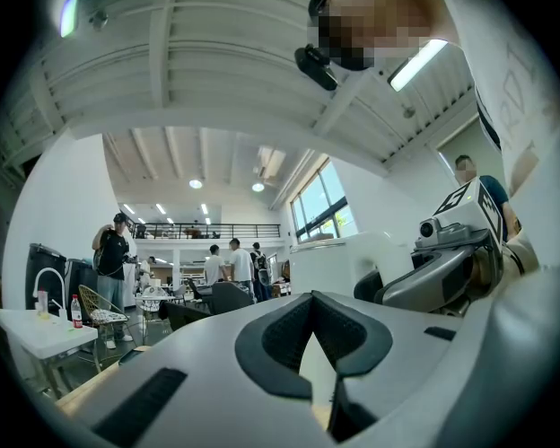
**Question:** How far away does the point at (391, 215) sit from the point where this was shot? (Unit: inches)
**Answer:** About 89.4in

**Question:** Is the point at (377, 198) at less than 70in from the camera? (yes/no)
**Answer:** No

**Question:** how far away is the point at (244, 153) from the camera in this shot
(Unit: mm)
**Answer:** About 4626mm

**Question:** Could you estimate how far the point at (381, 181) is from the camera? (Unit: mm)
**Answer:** About 2424mm

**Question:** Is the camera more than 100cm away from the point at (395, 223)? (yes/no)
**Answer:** Yes

